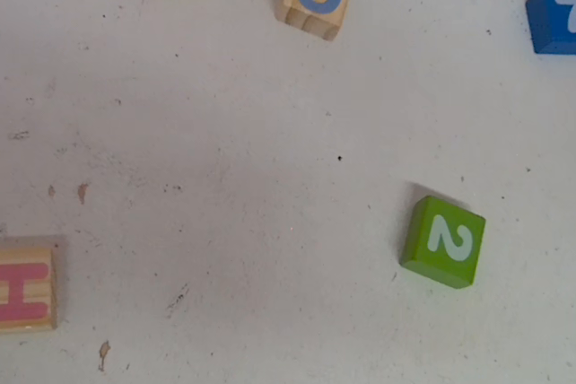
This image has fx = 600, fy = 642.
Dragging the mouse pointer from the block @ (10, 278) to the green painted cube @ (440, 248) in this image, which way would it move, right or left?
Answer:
Right
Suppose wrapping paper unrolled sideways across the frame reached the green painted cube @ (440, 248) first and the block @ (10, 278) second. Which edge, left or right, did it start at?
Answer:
Right
